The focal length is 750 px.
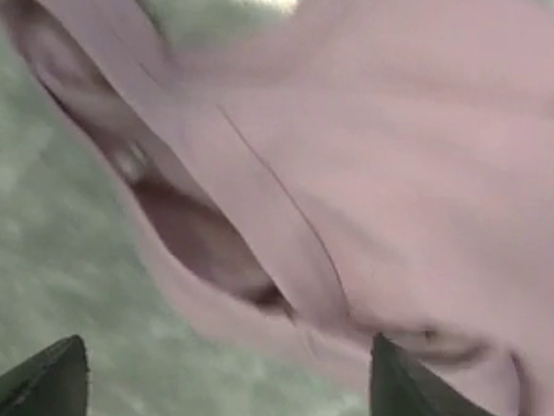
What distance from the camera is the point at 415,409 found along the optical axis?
0.11 m

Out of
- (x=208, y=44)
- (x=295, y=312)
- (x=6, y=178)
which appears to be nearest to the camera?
(x=295, y=312)

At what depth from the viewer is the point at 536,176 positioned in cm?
28.9

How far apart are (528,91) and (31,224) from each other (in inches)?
9.60

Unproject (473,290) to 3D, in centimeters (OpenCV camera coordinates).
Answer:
(7.8, 3.3, 29.7)

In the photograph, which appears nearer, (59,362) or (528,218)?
(59,362)

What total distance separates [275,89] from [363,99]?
0.04m

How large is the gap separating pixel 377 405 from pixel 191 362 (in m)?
0.21

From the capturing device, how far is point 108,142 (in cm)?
32.9

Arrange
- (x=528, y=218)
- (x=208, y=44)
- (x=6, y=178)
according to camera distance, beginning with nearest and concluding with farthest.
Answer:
(x=528, y=218)
(x=208, y=44)
(x=6, y=178)

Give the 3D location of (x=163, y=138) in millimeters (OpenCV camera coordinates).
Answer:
(-47, -28, 311)

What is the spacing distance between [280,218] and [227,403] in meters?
0.09

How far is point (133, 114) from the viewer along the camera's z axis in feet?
1.05

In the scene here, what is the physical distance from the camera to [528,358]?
0.29 m

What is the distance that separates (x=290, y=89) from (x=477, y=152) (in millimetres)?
83

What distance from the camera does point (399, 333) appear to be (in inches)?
12.09

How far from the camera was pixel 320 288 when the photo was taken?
31.5 cm

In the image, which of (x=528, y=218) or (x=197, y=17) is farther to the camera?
(x=197, y=17)

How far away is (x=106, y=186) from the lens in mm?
360

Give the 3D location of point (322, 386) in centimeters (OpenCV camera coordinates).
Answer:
(2.0, 7.8, 32.0)

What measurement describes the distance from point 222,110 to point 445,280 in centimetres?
11.9

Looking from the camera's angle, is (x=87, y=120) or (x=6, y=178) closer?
(x=87, y=120)

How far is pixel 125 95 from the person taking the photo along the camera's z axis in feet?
1.03
